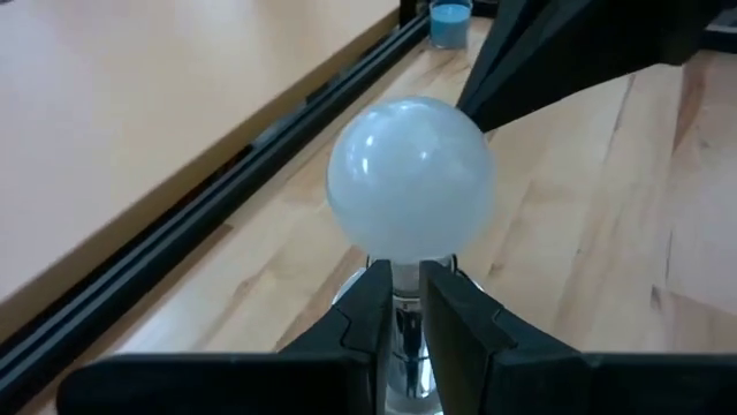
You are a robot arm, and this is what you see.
**Question:** The lightbulb at 410,167 width?
Options: 2.5 centimeters | 9.9 centimeters | 5.0 centimeters
**Answer:** 5.0 centimeters

**Question:** From this vantage point, how far off is the lightbulb at 410,167?
Options: 10.2 centimeters | 6.4 centimeters | 4.0 centimeters | 16.4 centimeters
**Answer:** 10.2 centimeters

